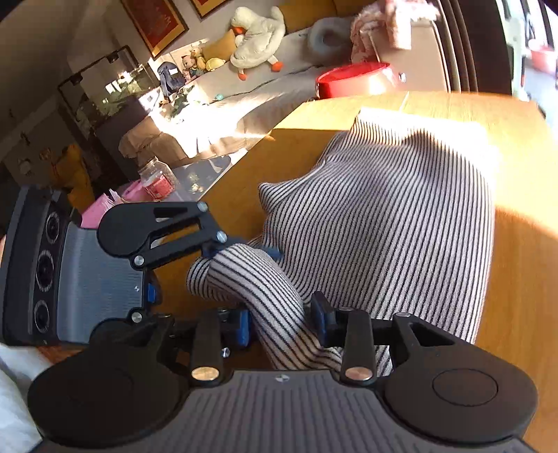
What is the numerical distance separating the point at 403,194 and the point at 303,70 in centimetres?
151.8

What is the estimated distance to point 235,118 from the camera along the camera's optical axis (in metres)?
1.25

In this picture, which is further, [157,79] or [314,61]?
[157,79]

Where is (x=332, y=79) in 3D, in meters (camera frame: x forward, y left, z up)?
(0.586, -0.133, 0.412)

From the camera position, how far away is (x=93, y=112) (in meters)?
2.02

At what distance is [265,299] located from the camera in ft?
0.42

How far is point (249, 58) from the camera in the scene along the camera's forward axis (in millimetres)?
1440

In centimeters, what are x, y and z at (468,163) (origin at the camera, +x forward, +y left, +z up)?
(17.1, -15.5, 6.2)

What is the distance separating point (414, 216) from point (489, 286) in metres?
0.08

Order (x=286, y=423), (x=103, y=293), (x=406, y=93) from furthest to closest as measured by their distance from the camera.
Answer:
1. (x=406, y=93)
2. (x=103, y=293)
3. (x=286, y=423)

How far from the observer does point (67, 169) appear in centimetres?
193.1

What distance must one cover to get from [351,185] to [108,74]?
3.23 m

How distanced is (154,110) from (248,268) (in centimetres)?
275.1

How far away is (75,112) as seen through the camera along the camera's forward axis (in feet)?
6.17

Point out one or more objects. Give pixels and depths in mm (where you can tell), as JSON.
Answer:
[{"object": "wooden table", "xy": [516, 279]}, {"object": "striped garment", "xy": [384, 216], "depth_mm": 166}]

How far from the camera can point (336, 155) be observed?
255 mm

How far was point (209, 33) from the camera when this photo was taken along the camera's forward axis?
164.9 centimetres

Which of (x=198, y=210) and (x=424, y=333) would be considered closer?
(x=424, y=333)
